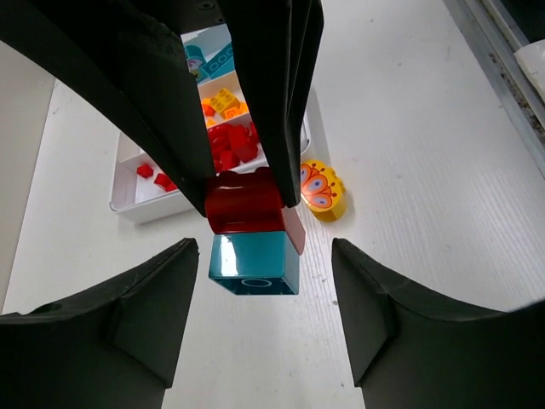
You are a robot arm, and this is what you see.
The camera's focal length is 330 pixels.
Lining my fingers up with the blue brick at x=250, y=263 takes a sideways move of 0.004m to the left.
